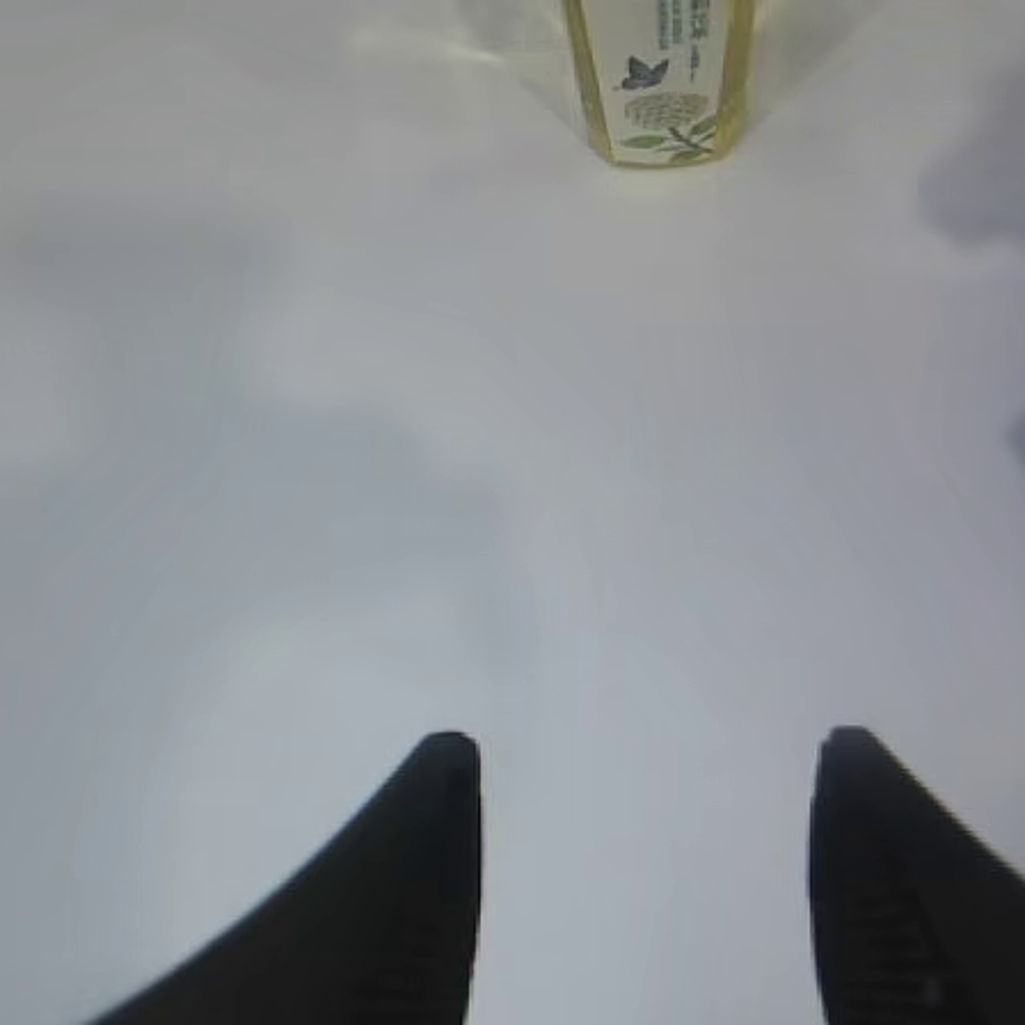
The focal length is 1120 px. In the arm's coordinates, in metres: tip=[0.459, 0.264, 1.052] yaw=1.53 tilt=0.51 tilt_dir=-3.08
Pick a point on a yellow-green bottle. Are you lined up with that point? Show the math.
Yellow-green bottle: at (662, 67)
Where the gripper would land: (677, 711)
Offset right in the image ≈ -0.004 m
Offset up in the image ≈ 0.203 m
Image right, in the arm's axes = (cos(yaw), sin(yaw)) = (cos(1.53), sin(1.53)) = (0.041, 0.999)
Image up, in the arm's axes = (-sin(yaw), cos(yaw)) = (-0.999, 0.041)
Move = offset right · image right + offset up · image up = -0.004 · (0.041, 0.999) + 0.203 · (-0.999, 0.041) = (-0.203, 0.004) m
New position = tip + move = (0.459, 0.264) + (-0.203, 0.004) = (0.256, 0.268) m
Distance to move = √((-0.203)² + 0.004²) = 0.203 m
Lined up (within 0.02 m)? 0.203 ≥ 0.02, so no
